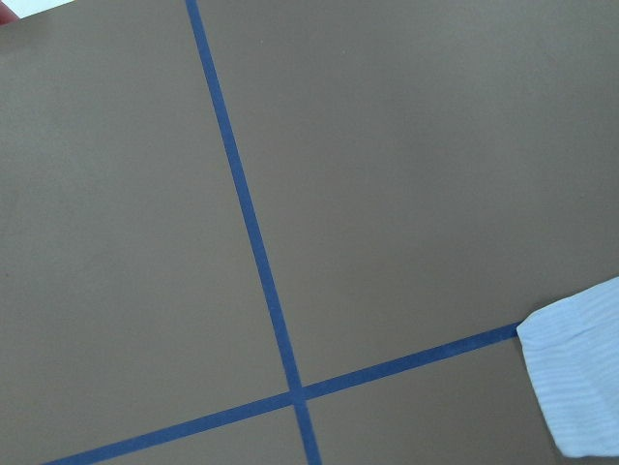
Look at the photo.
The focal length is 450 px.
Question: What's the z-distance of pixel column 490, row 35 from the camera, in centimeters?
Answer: approximately 38.2 centimeters

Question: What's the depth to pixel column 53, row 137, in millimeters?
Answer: approximately 393 millimeters

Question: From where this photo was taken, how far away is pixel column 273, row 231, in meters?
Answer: approximately 0.364 meters

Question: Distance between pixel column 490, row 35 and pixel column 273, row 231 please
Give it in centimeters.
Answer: approximately 24.9 centimeters

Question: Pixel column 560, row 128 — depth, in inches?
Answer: approximately 14.3 inches

